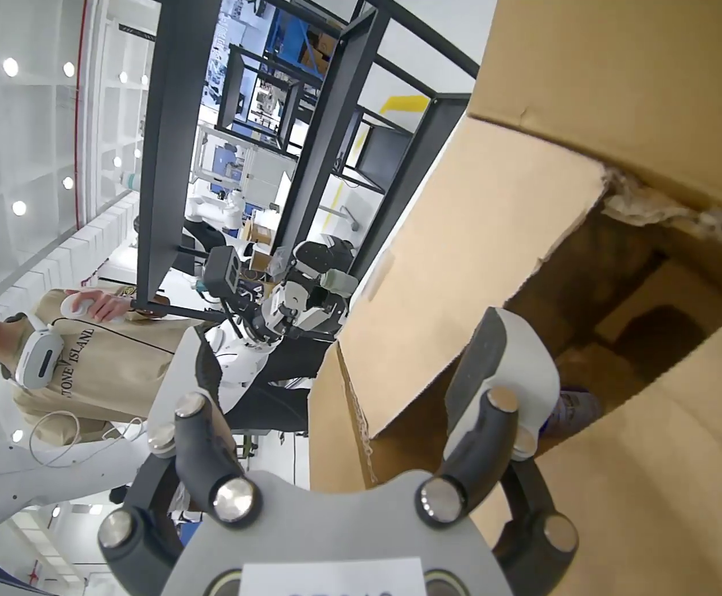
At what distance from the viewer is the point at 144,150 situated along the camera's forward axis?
47.9 cm

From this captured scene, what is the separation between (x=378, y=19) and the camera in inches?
18.93

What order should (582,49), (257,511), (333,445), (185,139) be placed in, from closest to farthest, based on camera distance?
1. (257,511)
2. (582,49)
3. (333,445)
4. (185,139)

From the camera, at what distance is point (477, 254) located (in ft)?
0.517

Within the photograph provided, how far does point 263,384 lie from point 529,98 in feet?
2.897

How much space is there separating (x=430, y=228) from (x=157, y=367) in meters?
0.809

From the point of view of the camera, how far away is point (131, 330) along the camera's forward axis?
2.353 ft

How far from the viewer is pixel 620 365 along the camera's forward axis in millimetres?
205

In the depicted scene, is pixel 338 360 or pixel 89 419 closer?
pixel 338 360

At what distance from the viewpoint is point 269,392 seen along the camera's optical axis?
823 mm

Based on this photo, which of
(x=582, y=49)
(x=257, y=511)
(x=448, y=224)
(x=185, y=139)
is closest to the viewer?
(x=257, y=511)

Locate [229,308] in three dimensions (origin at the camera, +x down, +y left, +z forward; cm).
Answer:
(1.8, 18.6, 38.2)

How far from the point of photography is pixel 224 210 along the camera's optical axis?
4.542 feet

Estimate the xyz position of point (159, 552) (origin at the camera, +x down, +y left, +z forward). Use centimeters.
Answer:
(5.6, 4.4, 5.5)

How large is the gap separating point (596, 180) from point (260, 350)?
0.423 metres

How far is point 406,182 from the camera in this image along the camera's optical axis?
2.918 ft

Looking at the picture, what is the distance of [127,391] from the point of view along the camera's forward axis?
685 millimetres

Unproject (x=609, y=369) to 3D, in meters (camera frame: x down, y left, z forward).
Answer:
(0.056, -0.192, 0.212)

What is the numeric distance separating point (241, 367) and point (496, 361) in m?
0.431

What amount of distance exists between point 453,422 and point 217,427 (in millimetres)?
68

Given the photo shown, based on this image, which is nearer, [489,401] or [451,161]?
[489,401]

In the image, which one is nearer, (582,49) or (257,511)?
(257,511)

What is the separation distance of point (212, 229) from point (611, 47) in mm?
1536
